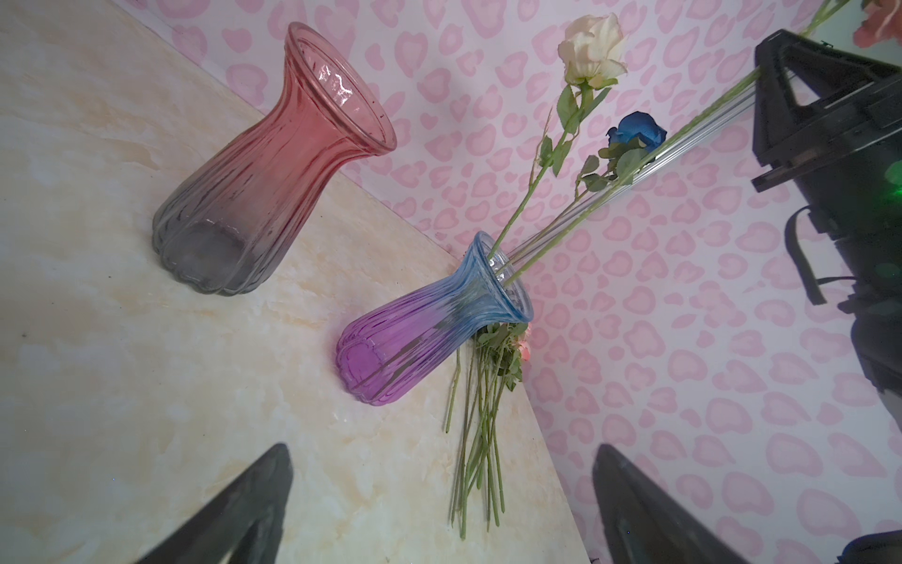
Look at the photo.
Say whether the arm needs to shift left or right to align with the vase @ (229, 220). Answer in a sentence.
Answer:
For alignment with the vase @ (229, 220), the direction of travel is left.
What's the range from the camera to the vase @ (229, 220)? Answer in a sentence.
Answer:
The camera sees the vase @ (229, 220) at a depth of 25.5 cm.
up/down in my cam frame to face the vase @ (229, 220)
Answer in a sentence.
Answer:
For the fingers to point right at the vase @ (229, 220), the wrist-cam view says move up.
